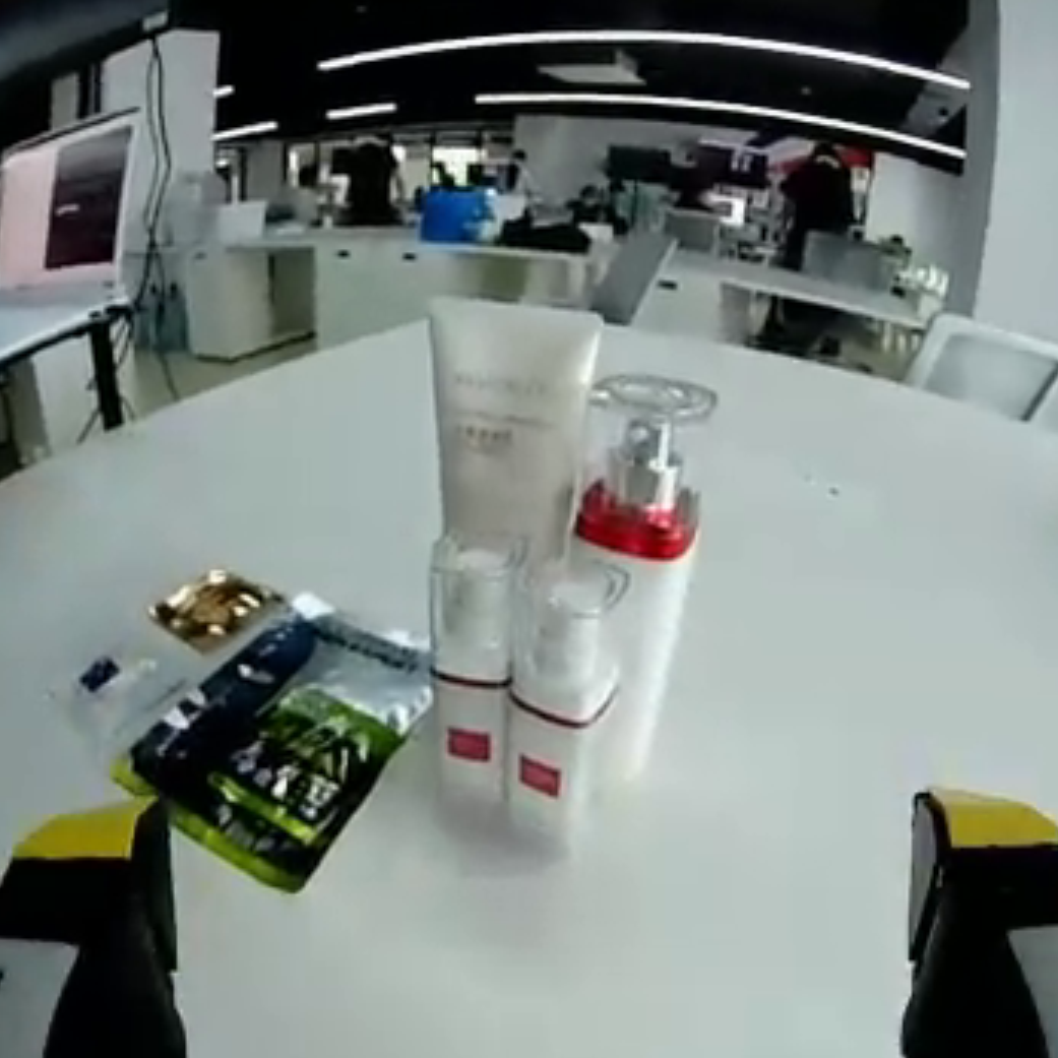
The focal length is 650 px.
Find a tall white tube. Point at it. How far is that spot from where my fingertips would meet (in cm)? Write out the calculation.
Where the fingertips would meet: at (592, 787), depth ≈ 12.8 cm
Tall white tube: at (510, 446), depth ≈ 21.7 cm
Ahead = object depth - fingertip depth = 21.7 - 12.8 = 8.9 cm
Right of the fingertips ≈ -2.1 cm
Down from the fingertips ≈ -8.1 cm
Distance = √(ahead² + right² + down²) = √(8.9² + (-2.1)² + (-8.1)²) = 12.2 cm
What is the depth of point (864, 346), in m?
2.922
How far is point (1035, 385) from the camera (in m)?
1.023
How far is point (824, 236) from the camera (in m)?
3.108
